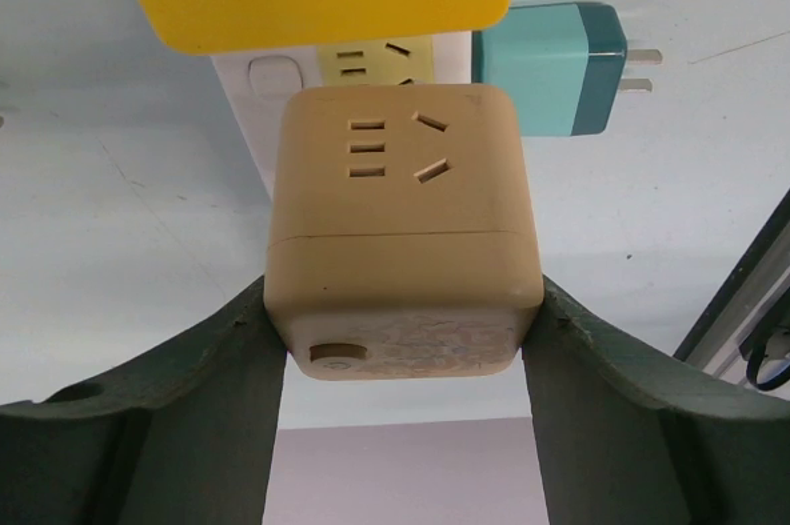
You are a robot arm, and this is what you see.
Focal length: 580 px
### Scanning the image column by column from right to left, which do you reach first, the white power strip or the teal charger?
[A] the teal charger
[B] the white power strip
[A]

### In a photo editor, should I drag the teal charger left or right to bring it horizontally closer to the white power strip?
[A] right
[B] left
[B]

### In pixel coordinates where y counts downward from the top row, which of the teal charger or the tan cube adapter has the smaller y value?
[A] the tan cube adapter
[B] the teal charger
[B]

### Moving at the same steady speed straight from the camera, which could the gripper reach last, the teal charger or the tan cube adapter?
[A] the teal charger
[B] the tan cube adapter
[A]

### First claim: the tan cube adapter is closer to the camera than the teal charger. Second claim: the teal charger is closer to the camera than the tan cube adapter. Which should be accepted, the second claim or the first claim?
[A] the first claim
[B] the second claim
[A]

